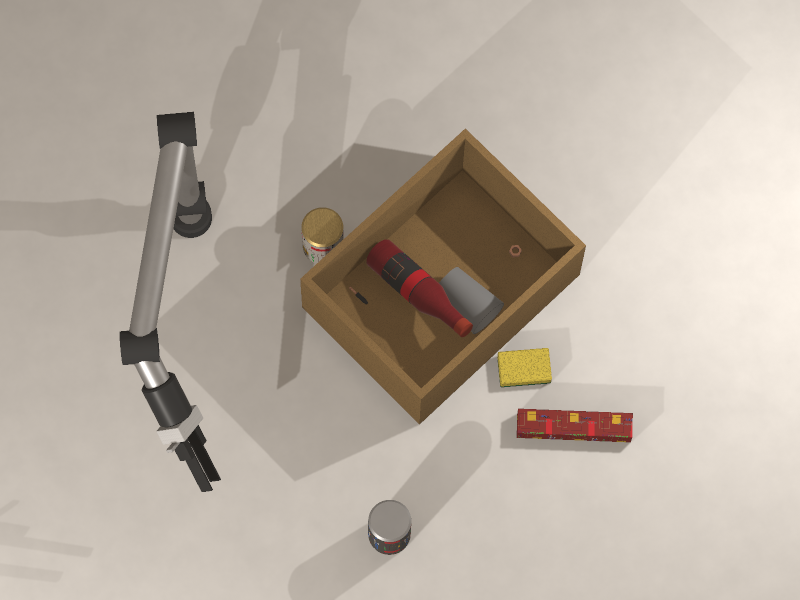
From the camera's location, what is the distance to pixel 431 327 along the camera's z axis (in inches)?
219.41

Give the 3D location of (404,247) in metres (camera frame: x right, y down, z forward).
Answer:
(0.008, -0.094, 5.616)

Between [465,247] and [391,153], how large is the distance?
22.3 cm

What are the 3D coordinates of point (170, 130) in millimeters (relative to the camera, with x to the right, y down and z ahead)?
(-381, -281, 5199)

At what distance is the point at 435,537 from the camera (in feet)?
17.927

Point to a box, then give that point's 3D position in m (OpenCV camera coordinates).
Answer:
[574, 425], at (0.306, 0.220, 5.489)

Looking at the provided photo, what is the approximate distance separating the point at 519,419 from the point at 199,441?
0.576 meters

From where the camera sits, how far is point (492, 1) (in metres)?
5.761

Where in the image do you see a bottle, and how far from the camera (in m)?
(415, 285), 5.505 m

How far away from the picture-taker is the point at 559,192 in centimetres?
565.3

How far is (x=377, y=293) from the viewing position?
5.591 m

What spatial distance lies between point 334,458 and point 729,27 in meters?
1.088

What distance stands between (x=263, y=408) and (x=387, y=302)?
29.3 cm

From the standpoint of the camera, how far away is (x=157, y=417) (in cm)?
527.2

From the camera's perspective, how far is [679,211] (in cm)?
564.5

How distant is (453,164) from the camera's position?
5.577 meters
